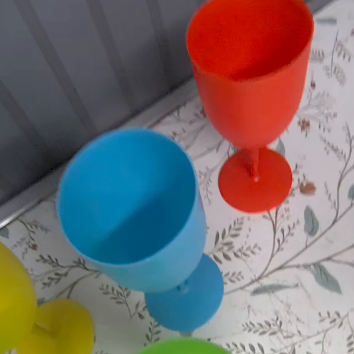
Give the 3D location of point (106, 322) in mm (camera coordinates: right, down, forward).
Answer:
(-64, 128, 363)

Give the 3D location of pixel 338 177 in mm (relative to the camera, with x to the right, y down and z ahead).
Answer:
(162, 2, 394)

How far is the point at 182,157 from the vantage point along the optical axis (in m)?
0.240

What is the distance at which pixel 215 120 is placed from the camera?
12.00 inches

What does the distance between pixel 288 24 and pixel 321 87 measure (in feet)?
0.596

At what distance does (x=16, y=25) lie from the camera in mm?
382

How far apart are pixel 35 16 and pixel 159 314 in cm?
26.9

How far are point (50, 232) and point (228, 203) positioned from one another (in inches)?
7.40

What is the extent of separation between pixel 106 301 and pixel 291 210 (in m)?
0.197

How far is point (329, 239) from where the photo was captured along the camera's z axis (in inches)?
14.25

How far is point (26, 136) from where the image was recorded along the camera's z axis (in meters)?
0.453

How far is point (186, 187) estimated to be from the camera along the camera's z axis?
0.257m

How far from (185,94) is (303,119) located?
141mm

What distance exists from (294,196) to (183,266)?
0.193m

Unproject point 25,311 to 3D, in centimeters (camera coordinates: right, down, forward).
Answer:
(-10.1, 8.6, 26.6)

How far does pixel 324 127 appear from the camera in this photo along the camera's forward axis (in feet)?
1.406

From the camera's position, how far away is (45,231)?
1.412 ft

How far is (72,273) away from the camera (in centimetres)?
39.7
